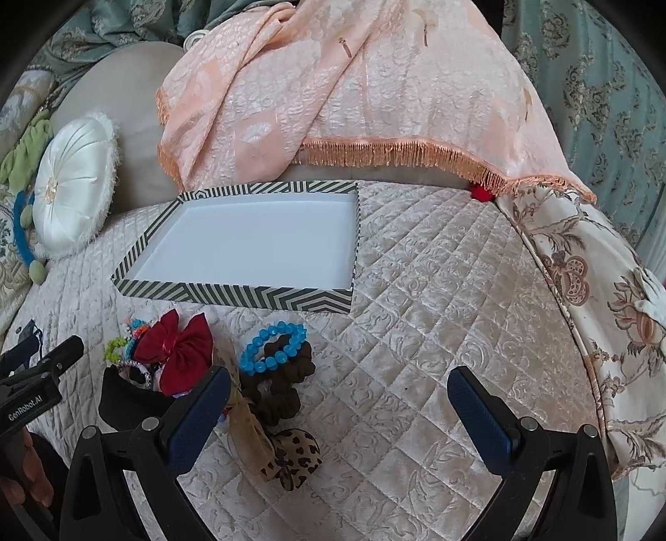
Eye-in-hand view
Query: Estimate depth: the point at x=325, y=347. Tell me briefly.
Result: 23.7 cm or so.
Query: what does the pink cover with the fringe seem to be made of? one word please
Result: fabric
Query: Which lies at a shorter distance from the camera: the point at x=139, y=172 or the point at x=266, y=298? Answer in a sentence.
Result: The point at x=266, y=298 is closest.
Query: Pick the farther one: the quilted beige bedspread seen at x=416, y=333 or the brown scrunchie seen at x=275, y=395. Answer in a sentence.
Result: The quilted beige bedspread is the farther one.
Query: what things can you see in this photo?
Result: there's a shallow white box with a patterned edge, a pile of hair accessories and bracelets, a round cushion, some draped fabrics and black gripper jaws.
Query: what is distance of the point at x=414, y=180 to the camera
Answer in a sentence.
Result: Its depth is about 49.7 cm.
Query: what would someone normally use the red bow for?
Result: it's normally used for decorating or holding back hair.
